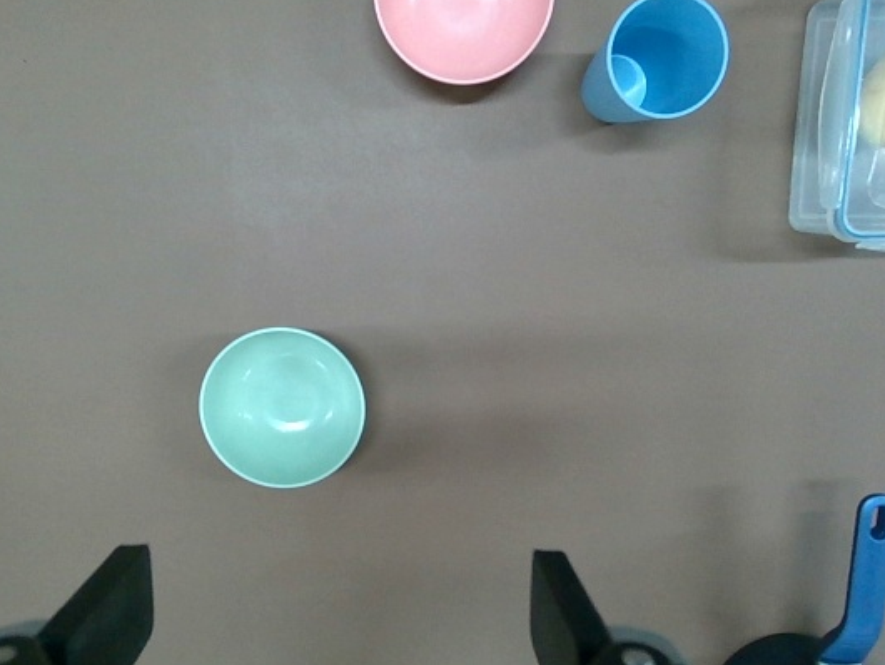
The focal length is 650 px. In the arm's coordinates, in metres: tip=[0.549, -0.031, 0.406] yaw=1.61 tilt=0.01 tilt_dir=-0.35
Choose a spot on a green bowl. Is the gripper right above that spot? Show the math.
Green bowl: pixel (283, 410)
Spot straight below the gripper: (374, 338)
Offset right in the image ≈ -0.081 m
Offset up in the image ≈ -0.062 m
Image right, in the arm's axes = (cos(yaw), sin(yaw)) = (cos(1.61), sin(1.61)) = (-0.039, 0.999)
Image up, in the arm's axes = (-sin(yaw), cos(yaw)) = (-0.999, -0.039)
Move = offset right · image right + offset up · image up = -0.081 · (-0.039, 0.999) + (-0.062) · (-0.999, -0.039) = (0.065, -0.079) m
New position = tip + move = (0.549, -0.031) + (0.065, -0.079) = (0.614, -0.110) m
Distance to move = √(0.065² + (-0.079)²) = 0.102 m
Lined up (within 0.02 m)? 0.102 ≥ 0.02, so no
